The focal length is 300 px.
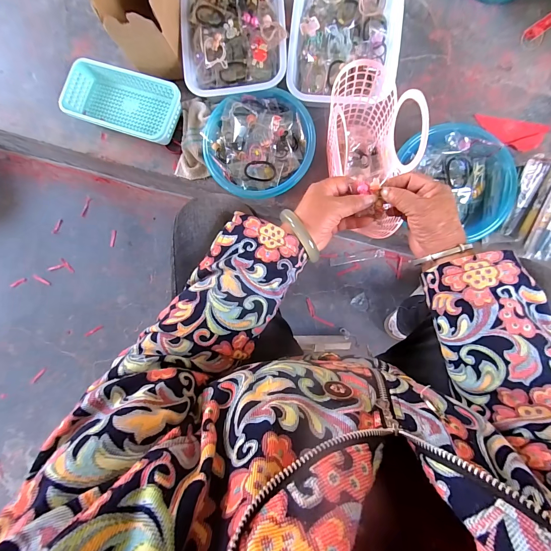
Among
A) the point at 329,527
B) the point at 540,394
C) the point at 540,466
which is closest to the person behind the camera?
the point at 329,527

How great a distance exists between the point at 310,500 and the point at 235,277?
8.85 inches

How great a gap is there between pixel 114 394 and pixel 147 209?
749 mm

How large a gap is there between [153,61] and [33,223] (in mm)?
629

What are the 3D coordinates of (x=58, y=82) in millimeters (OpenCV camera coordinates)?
(-530, -471, 732)

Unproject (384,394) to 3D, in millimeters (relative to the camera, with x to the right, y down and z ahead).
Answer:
(92, 100, 253)

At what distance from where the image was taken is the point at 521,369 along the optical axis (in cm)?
28.7

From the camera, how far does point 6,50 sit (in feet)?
2.444

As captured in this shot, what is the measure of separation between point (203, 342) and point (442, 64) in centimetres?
76.0

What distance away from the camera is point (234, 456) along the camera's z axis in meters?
0.197

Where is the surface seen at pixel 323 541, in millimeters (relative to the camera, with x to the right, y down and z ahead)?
(20, 110, 124)

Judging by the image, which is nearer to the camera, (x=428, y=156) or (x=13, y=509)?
(x=13, y=509)

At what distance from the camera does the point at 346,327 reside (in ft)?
2.716

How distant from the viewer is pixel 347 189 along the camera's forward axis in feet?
1.242

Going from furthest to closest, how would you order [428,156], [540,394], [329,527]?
[428,156] → [540,394] → [329,527]

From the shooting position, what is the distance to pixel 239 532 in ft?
0.435

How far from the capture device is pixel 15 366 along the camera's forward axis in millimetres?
898

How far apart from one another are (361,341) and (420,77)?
63.4 centimetres

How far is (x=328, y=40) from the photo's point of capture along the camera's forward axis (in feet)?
1.996

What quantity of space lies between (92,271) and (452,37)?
3.552 feet

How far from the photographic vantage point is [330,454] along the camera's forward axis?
0.155 m

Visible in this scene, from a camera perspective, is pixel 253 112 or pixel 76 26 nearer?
pixel 253 112

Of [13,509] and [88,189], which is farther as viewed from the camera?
[88,189]
